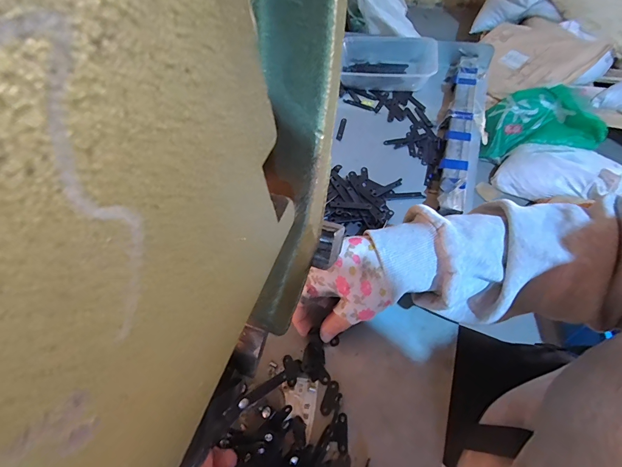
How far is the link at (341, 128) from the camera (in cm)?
51.3
